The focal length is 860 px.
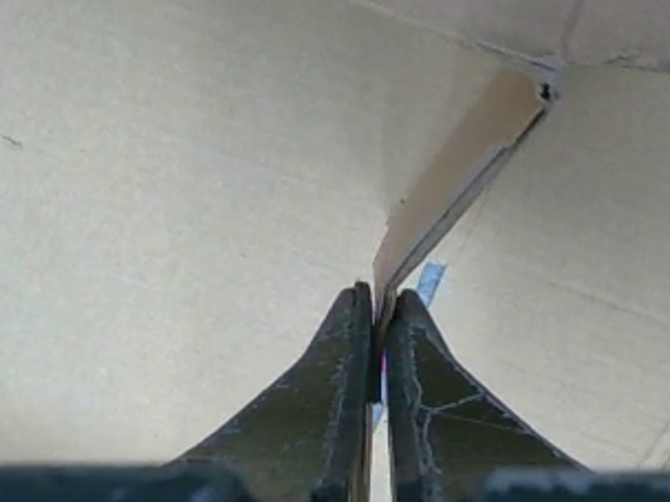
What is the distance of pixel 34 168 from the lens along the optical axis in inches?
7.50

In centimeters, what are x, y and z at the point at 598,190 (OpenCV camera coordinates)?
(5.2, -1.2, 16.7)

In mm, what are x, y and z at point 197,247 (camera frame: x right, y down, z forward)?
(-30, -1, 193)

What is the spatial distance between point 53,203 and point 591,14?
12.1 cm

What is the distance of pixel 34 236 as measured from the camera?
0.657 ft

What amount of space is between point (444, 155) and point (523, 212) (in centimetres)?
2.0

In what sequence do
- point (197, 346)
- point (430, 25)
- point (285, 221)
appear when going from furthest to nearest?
point (197, 346)
point (285, 221)
point (430, 25)

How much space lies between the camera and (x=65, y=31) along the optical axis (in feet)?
0.564

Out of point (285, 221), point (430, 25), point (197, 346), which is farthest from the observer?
point (197, 346)

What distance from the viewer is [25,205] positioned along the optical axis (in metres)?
0.196

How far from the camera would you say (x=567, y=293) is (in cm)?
18.0

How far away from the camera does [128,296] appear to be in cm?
20.5

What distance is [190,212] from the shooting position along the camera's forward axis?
0.189 meters

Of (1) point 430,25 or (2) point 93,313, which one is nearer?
(1) point 430,25

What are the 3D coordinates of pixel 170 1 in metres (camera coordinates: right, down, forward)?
(-0.031, -0.048, 0.164)

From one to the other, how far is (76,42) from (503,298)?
0.102 m

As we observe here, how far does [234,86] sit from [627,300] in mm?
92

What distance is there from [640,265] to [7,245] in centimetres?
14.1

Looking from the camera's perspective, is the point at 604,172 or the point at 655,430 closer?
the point at 604,172

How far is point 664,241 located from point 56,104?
128 mm

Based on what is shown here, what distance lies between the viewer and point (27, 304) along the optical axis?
212 mm

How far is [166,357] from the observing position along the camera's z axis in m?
0.213

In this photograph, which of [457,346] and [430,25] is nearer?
[430,25]
